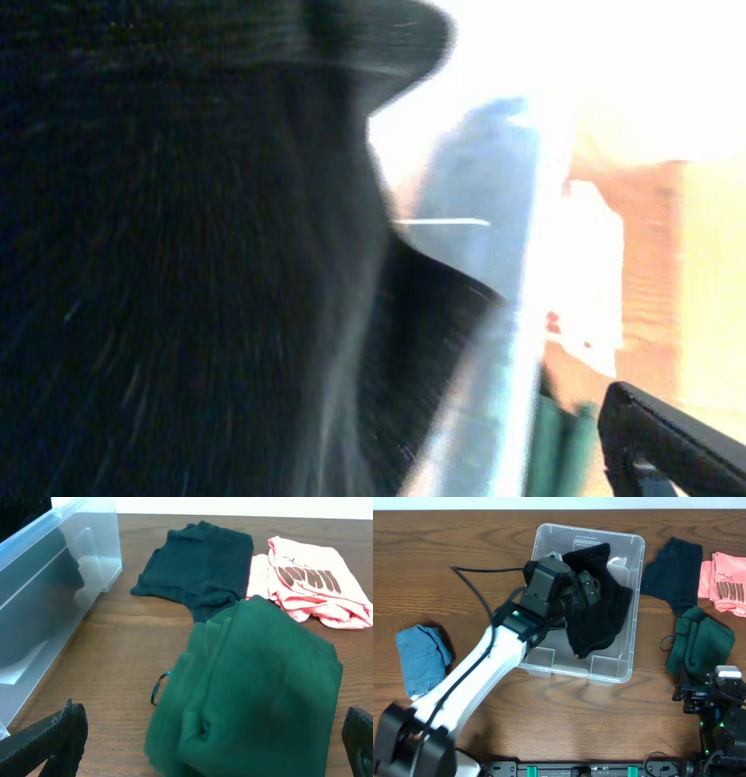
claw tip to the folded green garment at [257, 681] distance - 3.8 in
